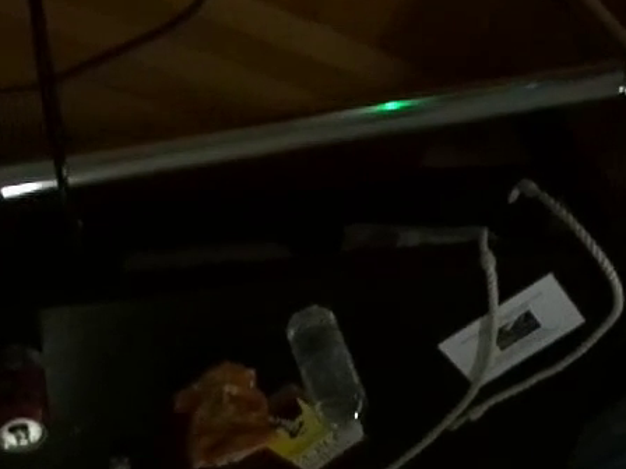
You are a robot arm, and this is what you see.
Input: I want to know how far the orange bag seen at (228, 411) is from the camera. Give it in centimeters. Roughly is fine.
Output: 123 cm.
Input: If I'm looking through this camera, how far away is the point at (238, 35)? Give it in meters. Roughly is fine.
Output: 1.51 m.
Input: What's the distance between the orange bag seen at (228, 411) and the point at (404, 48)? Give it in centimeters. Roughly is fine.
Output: 67 cm.
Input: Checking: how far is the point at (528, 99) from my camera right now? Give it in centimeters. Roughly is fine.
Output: 63 cm.
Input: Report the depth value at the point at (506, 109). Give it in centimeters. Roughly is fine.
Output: 63 cm.
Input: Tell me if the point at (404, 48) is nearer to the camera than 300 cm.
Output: Yes.
